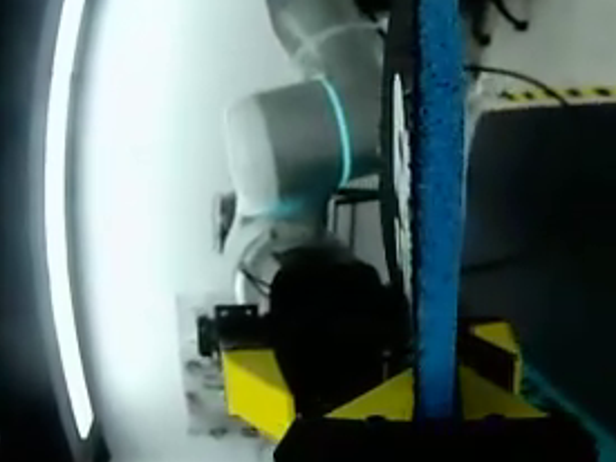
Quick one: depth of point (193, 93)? The camera sees point (193, 93) at a depth of 300cm.
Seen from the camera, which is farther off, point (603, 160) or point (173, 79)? Of point (603, 160) and point (173, 79), the more distant from the viewpoint is point (173, 79).
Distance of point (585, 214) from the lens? From the lens, point (585, 214) is about 52cm away.
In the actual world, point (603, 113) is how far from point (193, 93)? Straight-line distance, point (603, 113) to point (193, 93): 286cm.
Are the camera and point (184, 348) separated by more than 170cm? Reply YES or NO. YES
